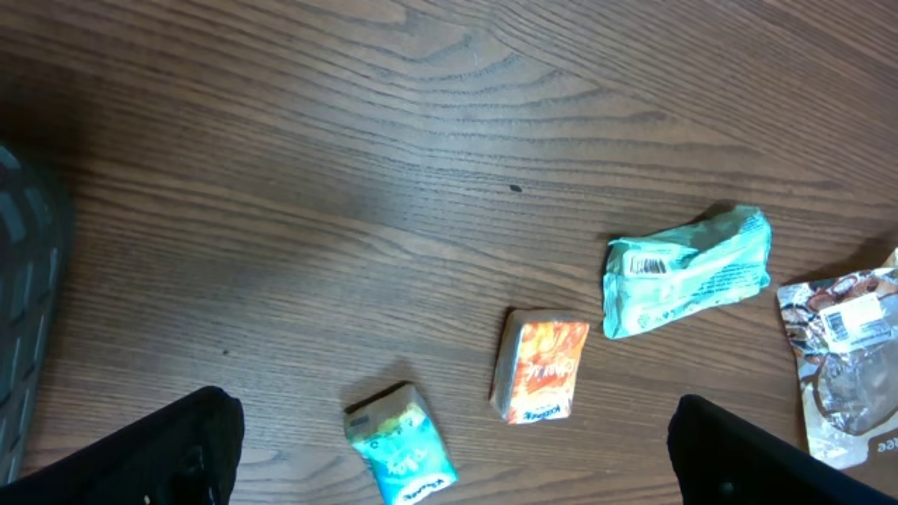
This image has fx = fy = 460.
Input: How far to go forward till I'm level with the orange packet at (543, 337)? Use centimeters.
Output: 17.3 cm
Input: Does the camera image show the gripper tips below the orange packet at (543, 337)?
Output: yes
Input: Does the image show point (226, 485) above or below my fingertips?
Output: below
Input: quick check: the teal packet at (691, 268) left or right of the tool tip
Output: right
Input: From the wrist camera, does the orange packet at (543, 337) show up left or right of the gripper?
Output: right
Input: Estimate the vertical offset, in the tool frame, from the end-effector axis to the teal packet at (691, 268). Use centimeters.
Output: 7.3 cm down
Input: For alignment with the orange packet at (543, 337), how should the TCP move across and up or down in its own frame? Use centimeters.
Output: 6.1 cm to the right, 10.8 cm down
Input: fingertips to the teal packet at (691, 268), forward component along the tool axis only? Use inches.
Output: 8.0 in
